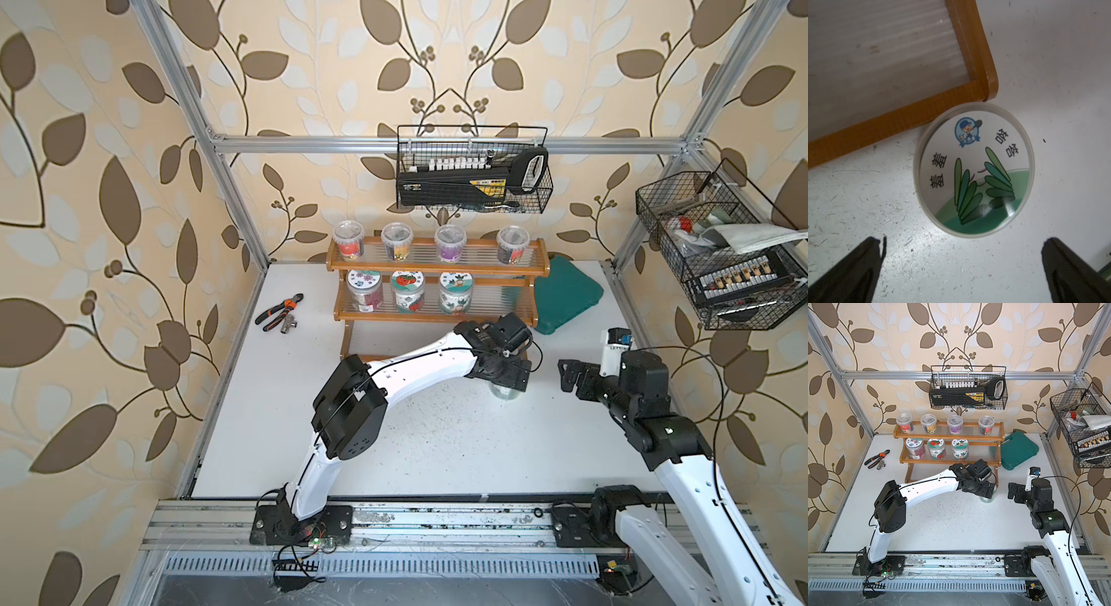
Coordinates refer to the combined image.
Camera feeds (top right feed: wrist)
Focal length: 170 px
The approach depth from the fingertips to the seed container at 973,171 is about 1.1 in.
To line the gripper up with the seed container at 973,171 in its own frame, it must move 1.1 in up.
